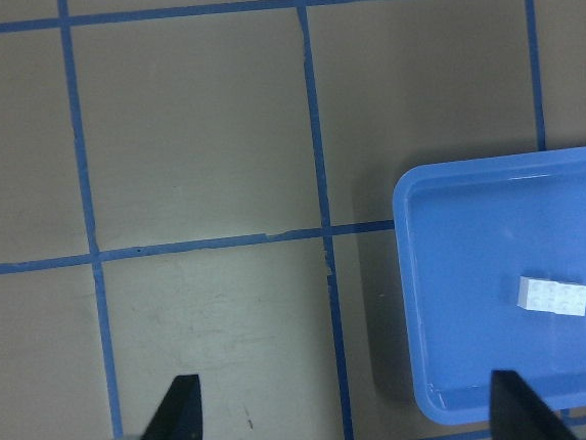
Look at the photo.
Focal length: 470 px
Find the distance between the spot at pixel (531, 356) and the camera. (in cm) 50.9 cm
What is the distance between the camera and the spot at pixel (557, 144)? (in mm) 501 mm
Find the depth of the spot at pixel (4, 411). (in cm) 49.8 cm
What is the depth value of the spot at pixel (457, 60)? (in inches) 19.4 in
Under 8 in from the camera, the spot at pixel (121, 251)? No
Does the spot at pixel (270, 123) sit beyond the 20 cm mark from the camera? Yes
